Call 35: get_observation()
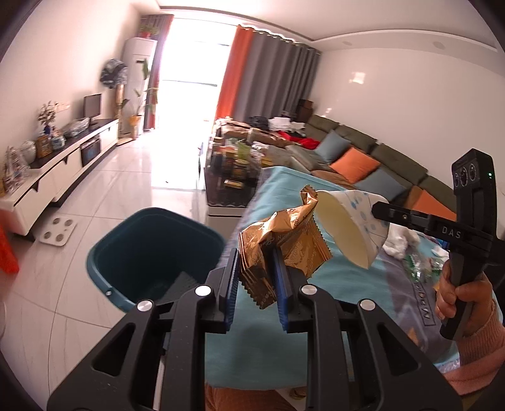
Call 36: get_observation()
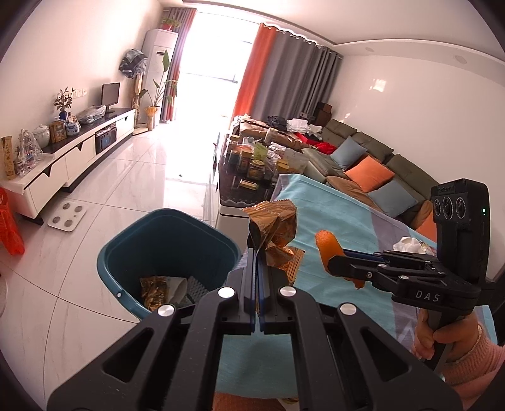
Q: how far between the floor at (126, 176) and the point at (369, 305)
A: 1901 millimeters
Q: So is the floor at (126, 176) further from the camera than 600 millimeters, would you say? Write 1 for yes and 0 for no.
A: 1
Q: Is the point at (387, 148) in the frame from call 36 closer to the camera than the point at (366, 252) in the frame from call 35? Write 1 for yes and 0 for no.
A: 0
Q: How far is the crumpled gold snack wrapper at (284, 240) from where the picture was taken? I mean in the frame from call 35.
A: 121 millimeters
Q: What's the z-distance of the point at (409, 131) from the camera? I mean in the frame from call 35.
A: 1611 millimeters
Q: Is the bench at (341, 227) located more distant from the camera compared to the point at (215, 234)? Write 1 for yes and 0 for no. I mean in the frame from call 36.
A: 1
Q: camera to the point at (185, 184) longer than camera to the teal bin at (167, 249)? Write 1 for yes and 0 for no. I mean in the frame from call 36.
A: 1
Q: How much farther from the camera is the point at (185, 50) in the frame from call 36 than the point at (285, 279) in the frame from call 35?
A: 2512 millimeters
